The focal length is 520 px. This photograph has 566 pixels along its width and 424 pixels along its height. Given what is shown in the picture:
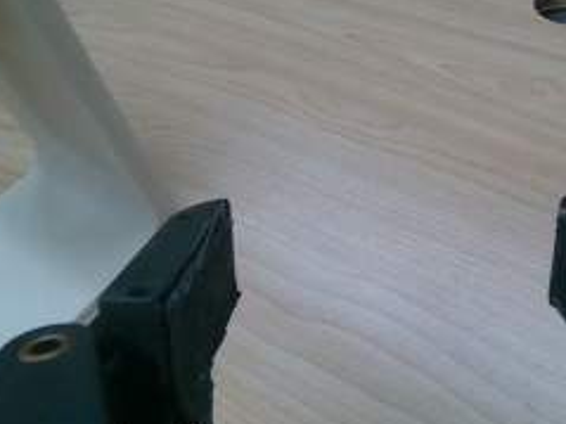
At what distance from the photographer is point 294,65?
0.34 metres

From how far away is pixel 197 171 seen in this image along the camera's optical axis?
0.30 metres

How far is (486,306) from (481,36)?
19.8 centimetres

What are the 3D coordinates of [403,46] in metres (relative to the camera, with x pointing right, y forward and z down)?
(0.081, 0.332, -0.111)

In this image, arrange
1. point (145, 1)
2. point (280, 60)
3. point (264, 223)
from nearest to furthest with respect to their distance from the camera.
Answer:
point (264, 223) → point (280, 60) → point (145, 1)

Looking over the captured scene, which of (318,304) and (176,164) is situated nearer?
(318,304)

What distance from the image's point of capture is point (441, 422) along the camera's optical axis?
190 mm

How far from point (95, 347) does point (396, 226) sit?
196 millimetres

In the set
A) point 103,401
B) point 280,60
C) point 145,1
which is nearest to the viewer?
point 103,401

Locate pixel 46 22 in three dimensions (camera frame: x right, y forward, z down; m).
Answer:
(-0.081, 0.187, -0.066)

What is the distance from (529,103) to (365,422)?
0.652 ft

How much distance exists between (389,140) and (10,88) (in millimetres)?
182

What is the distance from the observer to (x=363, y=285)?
232 mm

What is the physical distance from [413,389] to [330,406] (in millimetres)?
33

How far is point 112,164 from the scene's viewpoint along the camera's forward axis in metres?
0.24

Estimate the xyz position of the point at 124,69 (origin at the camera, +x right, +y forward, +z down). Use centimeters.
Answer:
(-11.0, 37.5, -10.0)

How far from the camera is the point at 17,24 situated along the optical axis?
0.613ft

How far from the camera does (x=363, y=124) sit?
0.29 metres

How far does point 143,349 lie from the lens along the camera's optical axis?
70mm

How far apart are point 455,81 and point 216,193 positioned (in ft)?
0.52

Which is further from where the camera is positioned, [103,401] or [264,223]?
[264,223]

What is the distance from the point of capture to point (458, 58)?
31.5cm

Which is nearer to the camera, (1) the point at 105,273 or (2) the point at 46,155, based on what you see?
(1) the point at 105,273
